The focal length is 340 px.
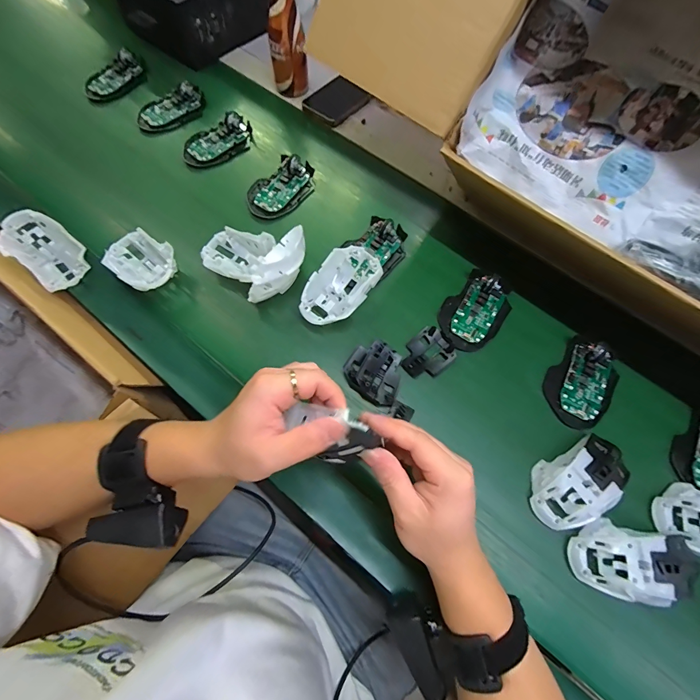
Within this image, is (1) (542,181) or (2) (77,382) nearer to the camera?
(1) (542,181)

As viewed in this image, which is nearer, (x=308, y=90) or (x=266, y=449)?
(x=266, y=449)

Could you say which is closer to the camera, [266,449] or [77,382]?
[266,449]

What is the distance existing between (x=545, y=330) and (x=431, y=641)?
1.161 ft

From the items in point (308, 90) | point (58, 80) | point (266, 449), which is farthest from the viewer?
point (58, 80)

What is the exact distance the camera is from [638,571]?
31.1 cm

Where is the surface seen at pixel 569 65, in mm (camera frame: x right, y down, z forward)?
(228, -296, 355)

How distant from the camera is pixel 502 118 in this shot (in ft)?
1.282

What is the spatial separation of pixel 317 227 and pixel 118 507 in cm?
40.9

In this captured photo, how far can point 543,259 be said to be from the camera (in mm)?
515

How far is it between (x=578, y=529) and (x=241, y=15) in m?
0.931

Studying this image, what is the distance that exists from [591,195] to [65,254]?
0.634 meters

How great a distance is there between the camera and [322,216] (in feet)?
1.673

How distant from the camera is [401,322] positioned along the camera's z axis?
1.460ft

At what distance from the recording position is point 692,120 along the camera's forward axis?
33.6 centimetres

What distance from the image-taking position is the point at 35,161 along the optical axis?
776 millimetres

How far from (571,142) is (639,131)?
0.060 m

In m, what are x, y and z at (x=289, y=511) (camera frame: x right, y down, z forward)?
(-0.095, 0.254, 0.538)

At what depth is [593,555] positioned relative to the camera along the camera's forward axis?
0.333 meters

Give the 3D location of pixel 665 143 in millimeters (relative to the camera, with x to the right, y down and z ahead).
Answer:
(321, -210, 347)

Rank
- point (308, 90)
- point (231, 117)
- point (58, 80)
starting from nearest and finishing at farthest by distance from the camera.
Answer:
1. point (231, 117)
2. point (308, 90)
3. point (58, 80)

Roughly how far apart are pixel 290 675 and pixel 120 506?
0.220 metres

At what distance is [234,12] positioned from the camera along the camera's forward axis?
1.949 ft
